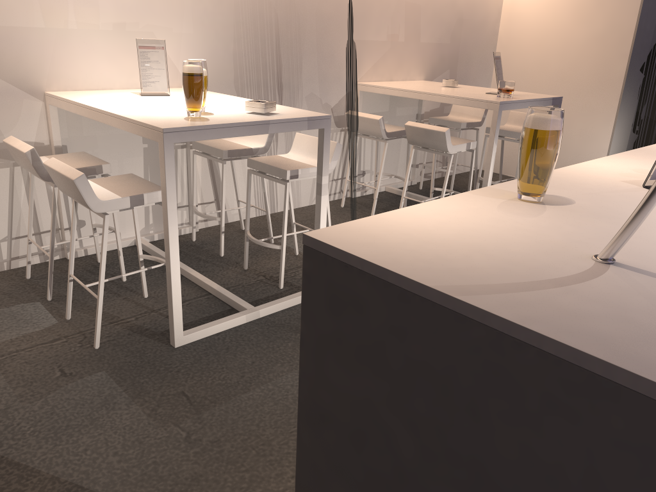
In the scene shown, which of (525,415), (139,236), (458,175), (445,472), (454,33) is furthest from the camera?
(458,175)

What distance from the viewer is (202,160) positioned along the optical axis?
4351mm

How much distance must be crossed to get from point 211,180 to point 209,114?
1593 mm

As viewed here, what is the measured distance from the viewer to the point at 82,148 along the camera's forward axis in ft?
12.2

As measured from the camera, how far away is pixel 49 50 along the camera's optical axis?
11.2ft

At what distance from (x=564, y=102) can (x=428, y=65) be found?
1.58m

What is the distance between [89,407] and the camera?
237cm

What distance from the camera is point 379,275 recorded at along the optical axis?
1.09m

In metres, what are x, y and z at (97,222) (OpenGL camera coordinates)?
(-1.59, 0.16, -3.93)

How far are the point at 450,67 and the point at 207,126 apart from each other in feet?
13.8

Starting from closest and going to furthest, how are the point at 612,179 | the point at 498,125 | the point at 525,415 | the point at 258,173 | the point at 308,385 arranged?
the point at 525,415 < the point at 308,385 < the point at 612,179 < the point at 258,173 < the point at 498,125

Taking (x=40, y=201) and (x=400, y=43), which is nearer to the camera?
(x=40, y=201)

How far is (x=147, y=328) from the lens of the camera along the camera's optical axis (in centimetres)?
300

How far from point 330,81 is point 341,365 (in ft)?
13.6

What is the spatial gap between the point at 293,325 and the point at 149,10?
91.2 inches

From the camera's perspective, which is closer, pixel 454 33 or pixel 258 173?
pixel 258 173

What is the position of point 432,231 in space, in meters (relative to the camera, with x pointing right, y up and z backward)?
(0.24, 0.03, -1.29)

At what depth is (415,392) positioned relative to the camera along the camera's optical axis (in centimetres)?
108

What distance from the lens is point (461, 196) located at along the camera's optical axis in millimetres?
1578

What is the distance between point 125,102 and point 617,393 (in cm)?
300

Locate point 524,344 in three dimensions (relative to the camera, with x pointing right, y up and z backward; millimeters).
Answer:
(306, -154, -885)

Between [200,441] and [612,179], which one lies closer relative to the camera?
[612,179]

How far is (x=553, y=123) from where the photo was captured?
1462 mm
